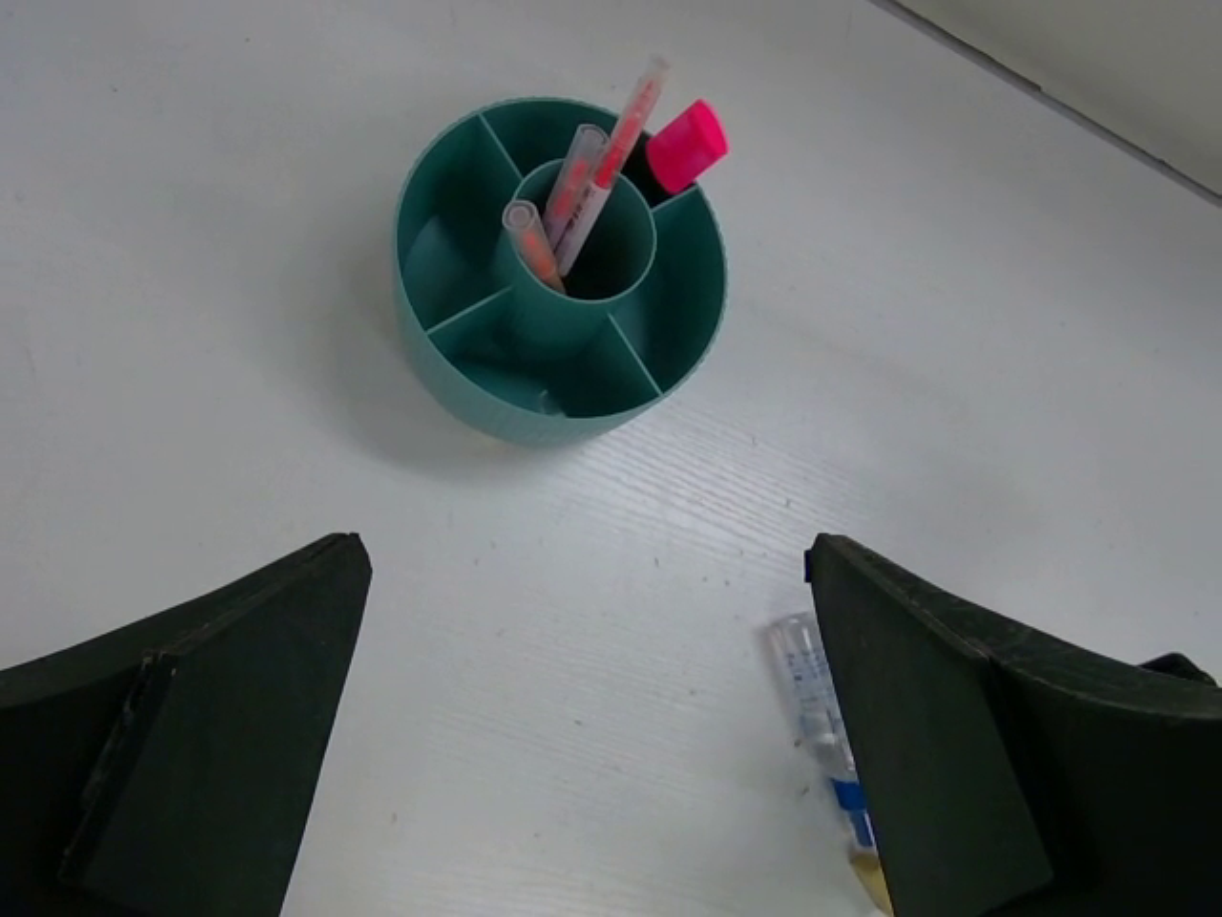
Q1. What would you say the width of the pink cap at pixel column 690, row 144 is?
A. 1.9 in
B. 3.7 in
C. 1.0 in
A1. C. 1.0 in

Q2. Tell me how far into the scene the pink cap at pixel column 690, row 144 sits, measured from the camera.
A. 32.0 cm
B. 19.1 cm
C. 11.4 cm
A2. A. 32.0 cm

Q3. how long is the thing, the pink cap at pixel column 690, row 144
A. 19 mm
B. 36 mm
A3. B. 36 mm

